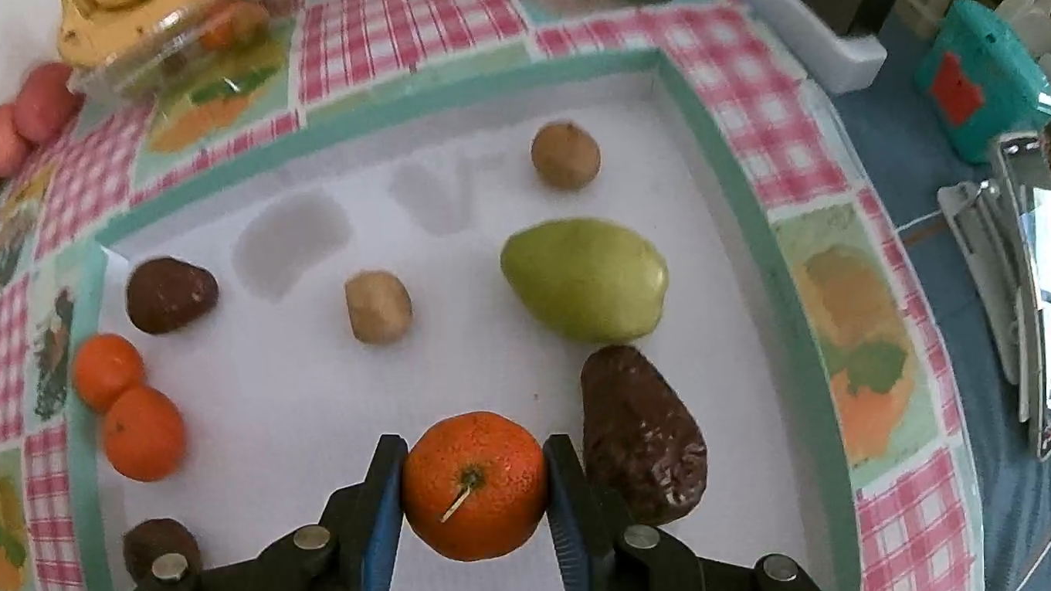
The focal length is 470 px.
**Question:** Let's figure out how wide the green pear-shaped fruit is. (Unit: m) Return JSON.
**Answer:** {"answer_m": 0.049}

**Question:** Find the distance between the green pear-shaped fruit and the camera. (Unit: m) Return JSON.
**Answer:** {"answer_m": 0.129}

